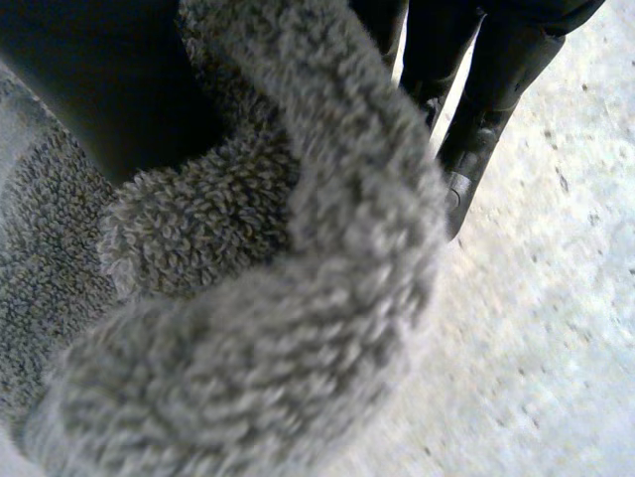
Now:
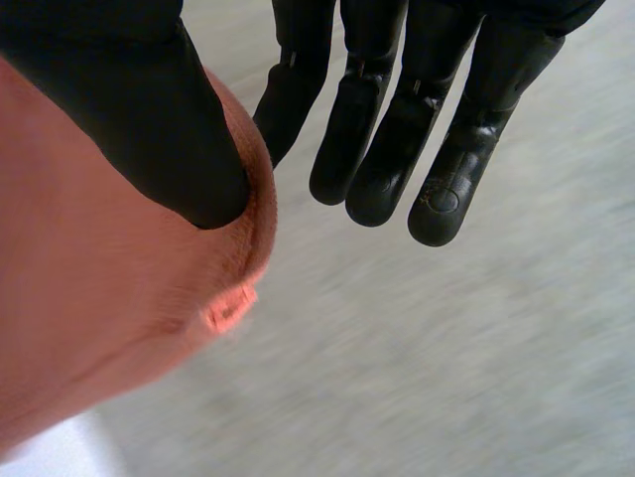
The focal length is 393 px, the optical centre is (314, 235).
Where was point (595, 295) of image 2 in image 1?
[530, 227]
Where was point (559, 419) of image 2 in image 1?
[510, 360]
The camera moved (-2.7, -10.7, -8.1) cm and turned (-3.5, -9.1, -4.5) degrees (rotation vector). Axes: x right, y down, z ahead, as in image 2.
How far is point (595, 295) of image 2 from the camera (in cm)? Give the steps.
In image 1: (530, 227)
Lens distortion: small
Corrected for the turn = (530, 227) rotated by (3.5, 9.1, 4.5) degrees = (621, 222)
Shift in y = 222 - 295 = -73 px
Pixels from centre = 222 - 235 = -13 px
Depth = (focal length · move down - pixels from centre · move ahead) / shift = (393 · (-10.7) - (-13) · (-8.1)) / (-73) = (-4205.1 - 105.3) / (-73) = -4310.4 / (-73) = 59.0 cm
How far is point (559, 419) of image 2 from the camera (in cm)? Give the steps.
In image 1: (510, 360)
Lens distortion: small
Corrected for the turn = (510, 360) rotated by (3.5, 9.1, 4.5) degrees = (580, 363)
Shift in y = 363 - 419 = -56 px
Pixels from centre = 363 - 235 = 128 px
Depth = (focal length · move down - pixels from centre · move ahead) / shift = (393 · (-10.7) - 128 · (-8.1)) / (-56) = (-4205.1 - (-1036.8)) / (-56) = -3168.3 / (-56) = 56.6 cm
